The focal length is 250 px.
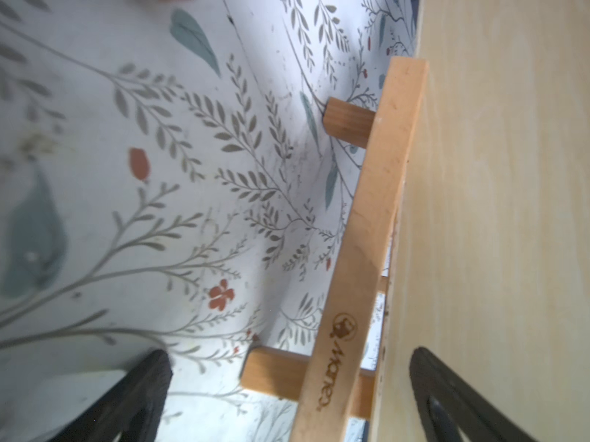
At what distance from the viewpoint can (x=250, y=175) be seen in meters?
0.121

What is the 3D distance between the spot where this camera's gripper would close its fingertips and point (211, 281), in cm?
4.5

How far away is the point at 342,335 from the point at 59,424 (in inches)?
3.88

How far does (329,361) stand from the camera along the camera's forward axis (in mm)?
108

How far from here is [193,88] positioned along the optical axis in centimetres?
9.2

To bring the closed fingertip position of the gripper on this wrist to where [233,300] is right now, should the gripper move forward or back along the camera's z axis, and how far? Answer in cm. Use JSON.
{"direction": "forward", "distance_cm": 2.7}

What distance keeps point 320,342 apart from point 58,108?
11.6 centimetres

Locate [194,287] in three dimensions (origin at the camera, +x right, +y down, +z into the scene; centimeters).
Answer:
(-4.3, 2.6, 10.3)

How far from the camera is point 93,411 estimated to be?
64 mm

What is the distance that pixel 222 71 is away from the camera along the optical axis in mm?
101

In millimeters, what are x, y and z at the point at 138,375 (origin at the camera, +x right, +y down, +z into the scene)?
(-50, 46, 78)

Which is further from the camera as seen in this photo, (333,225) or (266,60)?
(333,225)

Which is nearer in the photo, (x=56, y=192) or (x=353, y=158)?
(x=56, y=192)

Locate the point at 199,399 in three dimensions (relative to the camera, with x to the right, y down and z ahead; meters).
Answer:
(-0.044, 0.077, 0.113)

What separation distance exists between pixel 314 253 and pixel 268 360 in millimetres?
75

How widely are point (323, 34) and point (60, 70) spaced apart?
0.466ft

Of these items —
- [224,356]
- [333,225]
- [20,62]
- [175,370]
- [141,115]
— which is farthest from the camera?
[333,225]

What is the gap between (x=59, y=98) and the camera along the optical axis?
63mm

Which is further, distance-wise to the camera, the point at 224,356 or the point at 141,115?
the point at 224,356

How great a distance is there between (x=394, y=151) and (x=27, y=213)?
0.140 meters

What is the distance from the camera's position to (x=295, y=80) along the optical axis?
0.140 m

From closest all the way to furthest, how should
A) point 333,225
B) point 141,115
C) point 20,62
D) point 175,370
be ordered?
point 20,62
point 141,115
point 175,370
point 333,225

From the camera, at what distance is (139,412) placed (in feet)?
0.257

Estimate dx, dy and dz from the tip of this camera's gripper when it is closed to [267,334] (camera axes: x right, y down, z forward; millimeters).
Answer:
(-14, 13, 54)

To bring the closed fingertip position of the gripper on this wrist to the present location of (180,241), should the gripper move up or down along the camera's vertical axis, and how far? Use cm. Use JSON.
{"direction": "up", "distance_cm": 4.3}

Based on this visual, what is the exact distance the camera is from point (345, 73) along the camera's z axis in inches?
7.31

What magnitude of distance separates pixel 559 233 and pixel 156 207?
0.179 m
